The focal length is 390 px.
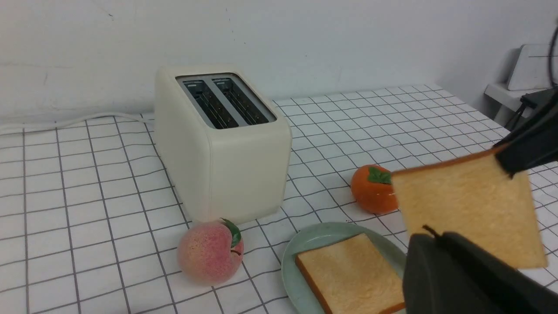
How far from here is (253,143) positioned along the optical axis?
1.507ft

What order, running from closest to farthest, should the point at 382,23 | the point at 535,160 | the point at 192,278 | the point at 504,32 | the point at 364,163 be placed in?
the point at 535,160
the point at 192,278
the point at 364,163
the point at 382,23
the point at 504,32

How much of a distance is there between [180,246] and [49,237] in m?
0.182

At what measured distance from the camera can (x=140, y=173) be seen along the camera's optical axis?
62.7cm

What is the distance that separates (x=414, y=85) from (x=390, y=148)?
0.375m

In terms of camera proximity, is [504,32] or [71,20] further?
[504,32]

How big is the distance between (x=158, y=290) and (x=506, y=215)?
0.378m

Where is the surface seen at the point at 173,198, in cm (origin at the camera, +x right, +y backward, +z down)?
(-15.7, -59.2, 6.3)

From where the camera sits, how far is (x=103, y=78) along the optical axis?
70.9 cm

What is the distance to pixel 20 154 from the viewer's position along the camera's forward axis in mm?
618

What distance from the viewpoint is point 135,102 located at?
761mm

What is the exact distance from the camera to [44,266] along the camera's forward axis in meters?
0.467

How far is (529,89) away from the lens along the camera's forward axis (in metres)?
1.275

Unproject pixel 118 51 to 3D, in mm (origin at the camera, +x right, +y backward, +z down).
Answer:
(-279, -693, -184)

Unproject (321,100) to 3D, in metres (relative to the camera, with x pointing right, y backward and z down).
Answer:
(0.102, -0.959, -0.138)

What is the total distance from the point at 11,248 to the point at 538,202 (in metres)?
0.857

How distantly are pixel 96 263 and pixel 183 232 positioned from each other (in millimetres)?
112

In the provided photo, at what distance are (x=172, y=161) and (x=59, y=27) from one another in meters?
0.294

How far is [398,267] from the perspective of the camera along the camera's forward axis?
528 mm

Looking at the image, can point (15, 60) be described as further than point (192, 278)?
Yes

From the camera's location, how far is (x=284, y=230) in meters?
0.578

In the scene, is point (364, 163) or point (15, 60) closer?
point (15, 60)

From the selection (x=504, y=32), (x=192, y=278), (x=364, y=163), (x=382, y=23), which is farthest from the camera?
(x=504, y=32)
